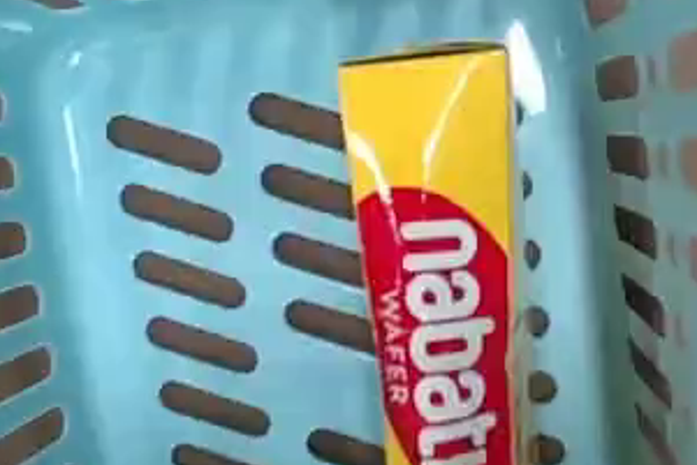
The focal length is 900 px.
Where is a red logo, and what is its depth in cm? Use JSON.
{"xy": [438, 271], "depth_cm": 18.6}
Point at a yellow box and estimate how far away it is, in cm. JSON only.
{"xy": [427, 114], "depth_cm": 18.3}
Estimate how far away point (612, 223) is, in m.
0.26
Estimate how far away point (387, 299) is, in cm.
18.8
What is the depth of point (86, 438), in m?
0.29
